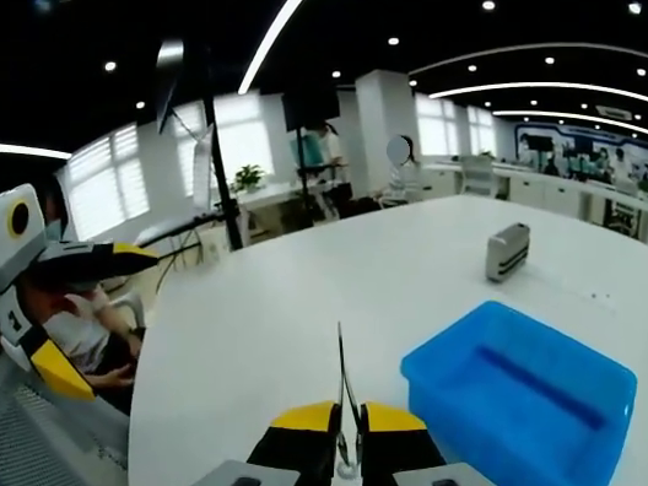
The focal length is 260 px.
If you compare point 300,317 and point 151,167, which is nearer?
point 300,317

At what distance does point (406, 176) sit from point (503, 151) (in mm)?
5240

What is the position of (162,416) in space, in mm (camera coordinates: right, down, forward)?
(-170, 165, 180)

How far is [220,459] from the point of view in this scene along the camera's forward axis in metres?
0.139

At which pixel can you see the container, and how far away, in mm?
(490, 436), 89 mm

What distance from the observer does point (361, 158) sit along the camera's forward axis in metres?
4.775

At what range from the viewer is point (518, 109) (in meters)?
4.185

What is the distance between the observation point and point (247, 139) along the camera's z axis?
4001 millimetres

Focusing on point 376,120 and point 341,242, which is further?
point 376,120

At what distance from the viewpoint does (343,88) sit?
4379 millimetres

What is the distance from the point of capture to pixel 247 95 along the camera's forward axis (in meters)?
3.817

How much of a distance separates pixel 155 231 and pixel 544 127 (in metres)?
7.088

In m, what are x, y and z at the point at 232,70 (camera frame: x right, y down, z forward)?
(-1.414, -2.644, 3.118)

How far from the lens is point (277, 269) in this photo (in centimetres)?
49.8

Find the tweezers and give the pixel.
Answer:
(345,379)

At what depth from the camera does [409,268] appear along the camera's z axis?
0.412 metres

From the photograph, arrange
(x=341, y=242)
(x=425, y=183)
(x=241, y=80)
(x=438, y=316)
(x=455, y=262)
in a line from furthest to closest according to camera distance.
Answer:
(x=241, y=80) > (x=425, y=183) > (x=341, y=242) > (x=455, y=262) > (x=438, y=316)

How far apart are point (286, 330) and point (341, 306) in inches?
3.19

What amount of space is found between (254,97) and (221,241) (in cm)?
426.5
